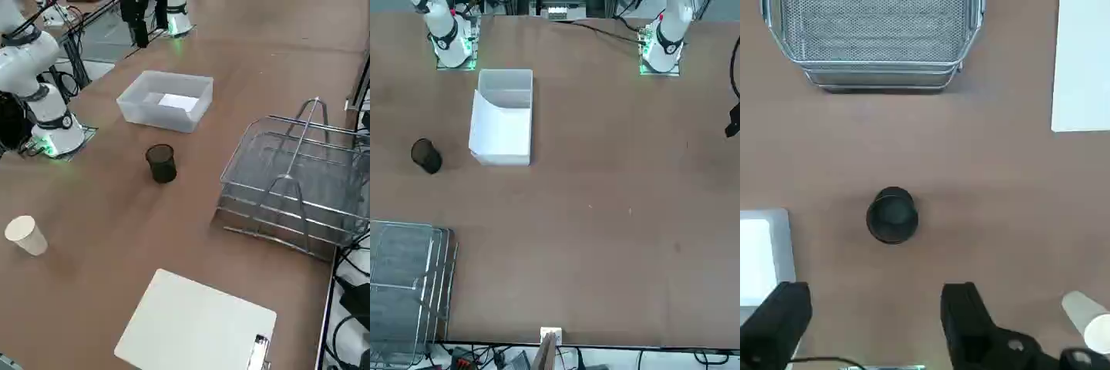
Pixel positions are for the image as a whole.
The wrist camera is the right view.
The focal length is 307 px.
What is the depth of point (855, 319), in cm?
67.4
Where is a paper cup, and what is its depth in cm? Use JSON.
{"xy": [1096, 328], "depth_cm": 55.2}
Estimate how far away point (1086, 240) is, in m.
0.63
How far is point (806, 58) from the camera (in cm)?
55.4
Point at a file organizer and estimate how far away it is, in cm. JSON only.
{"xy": [874, 35], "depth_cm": 55.0}
